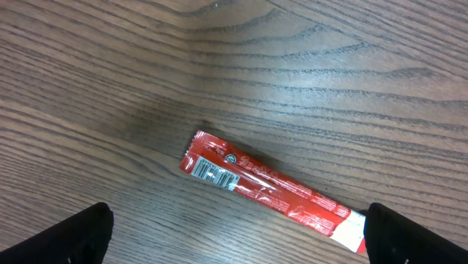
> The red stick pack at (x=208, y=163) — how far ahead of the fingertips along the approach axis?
about 0.071 m
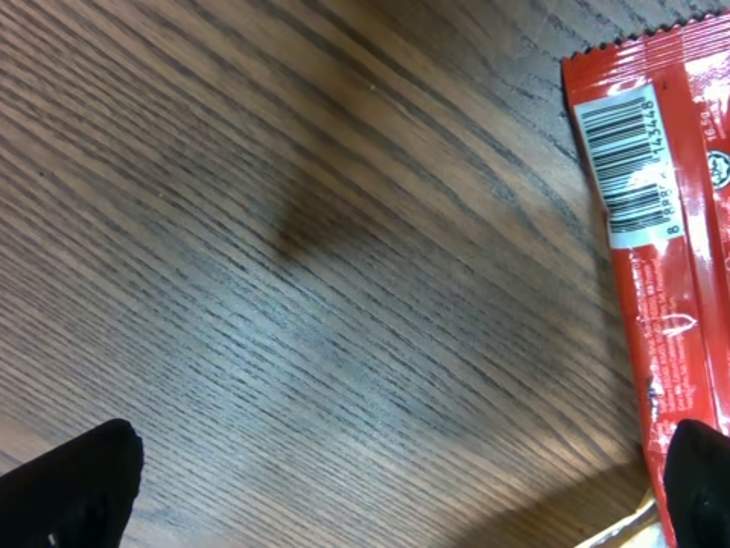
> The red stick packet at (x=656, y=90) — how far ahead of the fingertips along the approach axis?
about 0.036 m
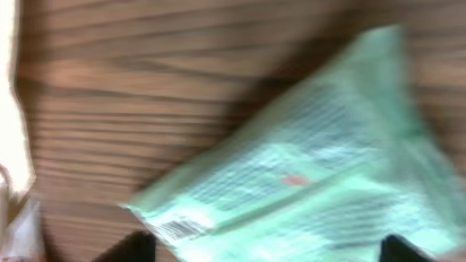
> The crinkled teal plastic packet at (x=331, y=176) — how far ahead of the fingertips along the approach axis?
about 0.027 m
